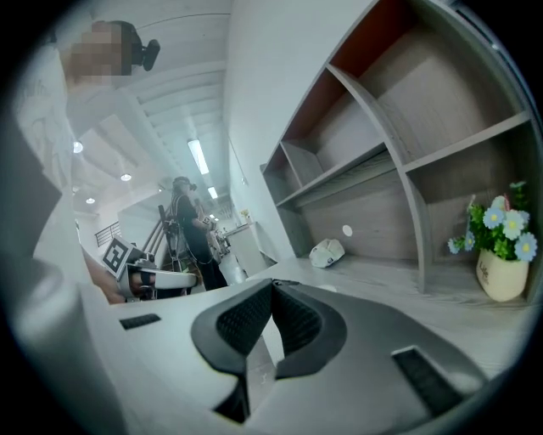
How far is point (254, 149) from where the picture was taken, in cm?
Approx. 112.1cm.
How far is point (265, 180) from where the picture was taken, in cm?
Approx. 76.0cm.
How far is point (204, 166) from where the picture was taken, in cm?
Approx. 245.9cm.
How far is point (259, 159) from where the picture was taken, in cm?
Approx. 110.8cm.
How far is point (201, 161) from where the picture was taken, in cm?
Approx. 227.5cm.
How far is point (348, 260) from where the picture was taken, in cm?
Approx. 47.1cm.
